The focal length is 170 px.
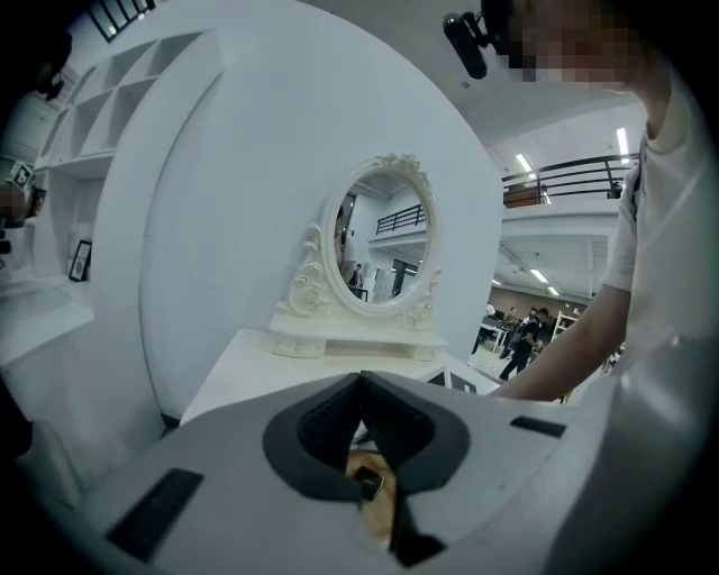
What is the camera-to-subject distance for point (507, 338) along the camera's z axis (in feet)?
12.421

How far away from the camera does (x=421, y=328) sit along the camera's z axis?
0.787 m

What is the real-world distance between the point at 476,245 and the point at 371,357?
0.886 meters

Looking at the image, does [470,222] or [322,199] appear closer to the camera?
[322,199]

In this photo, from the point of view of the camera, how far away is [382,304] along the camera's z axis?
28.05 inches

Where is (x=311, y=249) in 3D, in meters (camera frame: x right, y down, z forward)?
(-0.161, -0.131, 0.562)

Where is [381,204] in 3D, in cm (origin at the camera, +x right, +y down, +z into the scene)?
(10.1, -36.8, 70.1)

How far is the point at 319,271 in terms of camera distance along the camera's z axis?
58.0cm

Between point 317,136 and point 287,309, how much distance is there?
691 mm

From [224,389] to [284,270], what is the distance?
42.6 cm

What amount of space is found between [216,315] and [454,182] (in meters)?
1.280

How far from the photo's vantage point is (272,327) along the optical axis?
0.456 m

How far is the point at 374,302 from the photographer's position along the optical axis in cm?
70.5

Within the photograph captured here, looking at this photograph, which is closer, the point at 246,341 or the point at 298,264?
the point at 246,341

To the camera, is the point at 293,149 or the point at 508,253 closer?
the point at 293,149

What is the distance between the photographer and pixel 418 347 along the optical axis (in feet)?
2.195

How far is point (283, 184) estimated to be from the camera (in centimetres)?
53.8
